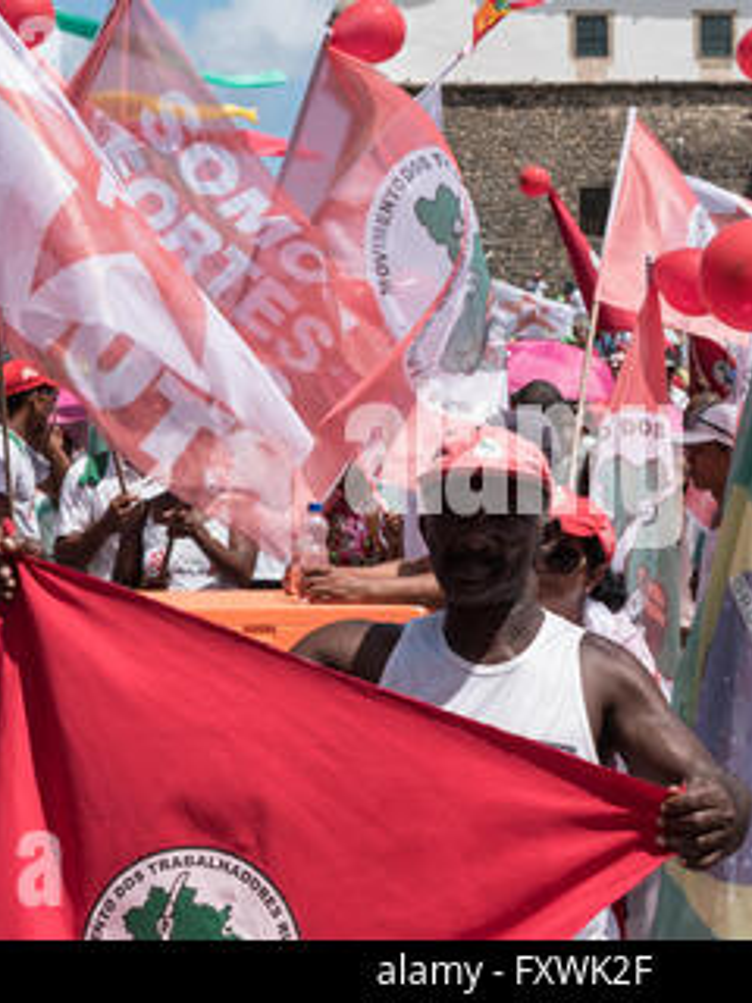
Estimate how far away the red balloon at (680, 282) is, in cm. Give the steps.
Edges: (682, 247), (683, 315)
True size ≈ 21.8 cm
Apparent size = sqrt((683 - 682)^2 + (315 - 247)^2) = 68 px
Focal length ≈ 2130 px
Depth = focal length * true size / apparent size = 2130 * 21.8 / 68 = 682.9 cm
